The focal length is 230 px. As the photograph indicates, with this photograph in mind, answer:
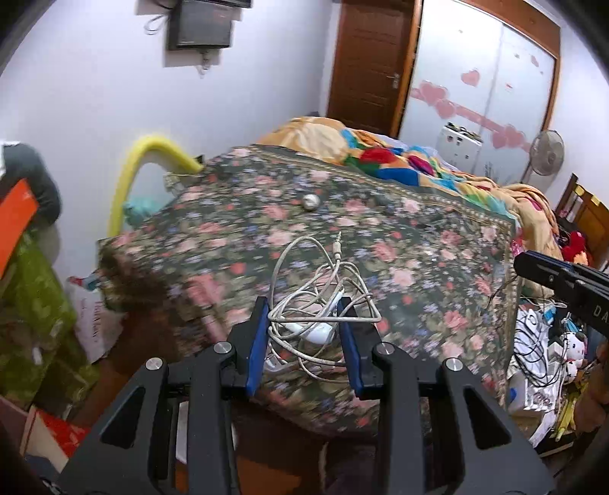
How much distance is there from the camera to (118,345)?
24.71 inches

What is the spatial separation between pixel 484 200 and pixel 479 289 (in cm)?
35.3

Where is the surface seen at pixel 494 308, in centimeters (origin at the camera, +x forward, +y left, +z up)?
(41.1, -45.6, -15.3)

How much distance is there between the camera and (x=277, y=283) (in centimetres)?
40.1

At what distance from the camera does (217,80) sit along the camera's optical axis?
3.452ft

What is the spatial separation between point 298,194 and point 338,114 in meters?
2.50

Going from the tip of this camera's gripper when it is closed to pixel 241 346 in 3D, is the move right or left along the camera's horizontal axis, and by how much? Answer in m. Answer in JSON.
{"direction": "left", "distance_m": 0.024}

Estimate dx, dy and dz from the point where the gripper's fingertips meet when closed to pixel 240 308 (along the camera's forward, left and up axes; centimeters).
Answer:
(21.9, 10.1, -6.4)

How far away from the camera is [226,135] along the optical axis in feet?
4.50

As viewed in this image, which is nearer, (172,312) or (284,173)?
(172,312)

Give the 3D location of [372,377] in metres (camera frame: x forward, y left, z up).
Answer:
(0.068, -0.023, -0.045)

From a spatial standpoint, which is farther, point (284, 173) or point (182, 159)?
point (182, 159)

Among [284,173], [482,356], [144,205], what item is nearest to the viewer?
[482,356]

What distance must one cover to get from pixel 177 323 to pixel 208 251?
0.14 meters

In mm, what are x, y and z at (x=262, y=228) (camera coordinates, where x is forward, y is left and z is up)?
(481, 88, 35)

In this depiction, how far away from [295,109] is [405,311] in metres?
2.27

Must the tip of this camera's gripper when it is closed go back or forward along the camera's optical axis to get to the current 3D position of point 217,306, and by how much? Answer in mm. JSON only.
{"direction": "forward", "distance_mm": 205}

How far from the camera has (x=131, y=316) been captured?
734mm

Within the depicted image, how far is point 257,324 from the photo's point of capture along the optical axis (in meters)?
0.10

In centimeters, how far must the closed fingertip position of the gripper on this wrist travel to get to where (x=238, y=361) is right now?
6.1

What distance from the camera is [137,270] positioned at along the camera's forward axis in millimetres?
359

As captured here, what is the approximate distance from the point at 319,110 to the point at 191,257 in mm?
2832

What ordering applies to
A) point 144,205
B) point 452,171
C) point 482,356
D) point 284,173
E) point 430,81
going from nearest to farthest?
1. point 482,356
2. point 284,173
3. point 144,205
4. point 452,171
5. point 430,81

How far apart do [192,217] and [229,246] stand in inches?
5.33

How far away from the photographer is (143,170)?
0.88 meters

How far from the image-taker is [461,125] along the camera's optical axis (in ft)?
5.13

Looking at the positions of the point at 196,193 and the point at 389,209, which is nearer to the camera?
the point at 196,193
